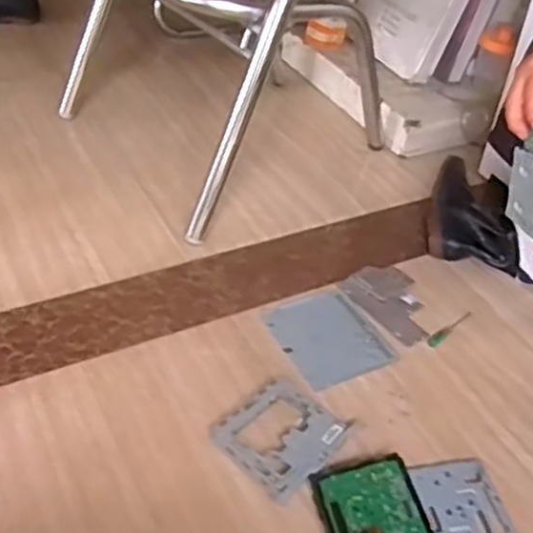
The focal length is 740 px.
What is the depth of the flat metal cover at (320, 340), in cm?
117.0
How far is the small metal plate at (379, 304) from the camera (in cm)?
124.3
